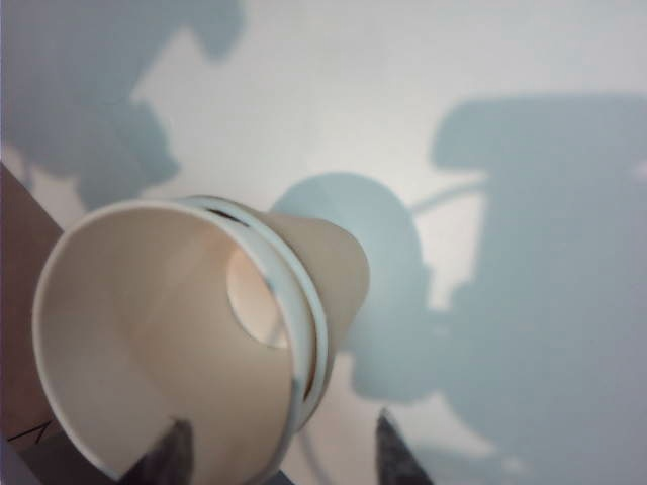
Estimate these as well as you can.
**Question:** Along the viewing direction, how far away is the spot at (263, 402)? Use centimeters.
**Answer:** around 15.8 cm

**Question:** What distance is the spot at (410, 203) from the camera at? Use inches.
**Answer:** around 8.0 in

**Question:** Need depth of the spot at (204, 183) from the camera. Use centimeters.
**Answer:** around 23.5 cm

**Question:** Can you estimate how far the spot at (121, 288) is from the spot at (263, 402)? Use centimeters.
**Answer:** around 6.1 cm

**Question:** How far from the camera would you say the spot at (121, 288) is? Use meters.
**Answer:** around 0.152 m

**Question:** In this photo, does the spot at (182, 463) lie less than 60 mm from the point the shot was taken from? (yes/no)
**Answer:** no

